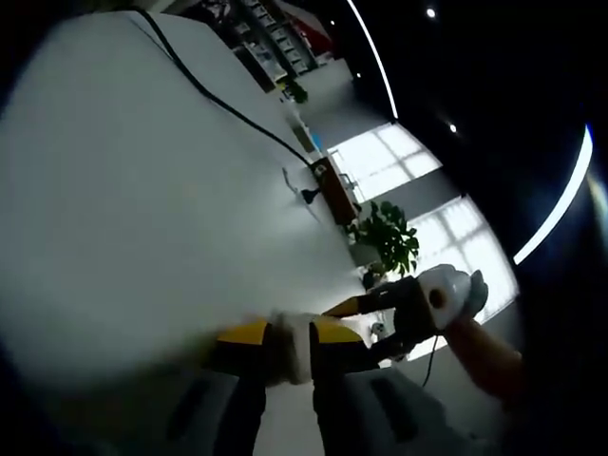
| the spot at (426, 218) depth value | 252 cm |
| the spot at (298, 57) vs the spot at (396, 337) closest | the spot at (396, 337) |
| distance from camera to the spot at (248, 100) | 41 cm |
| distance from camera to the spot at (416, 370) | 147 cm |
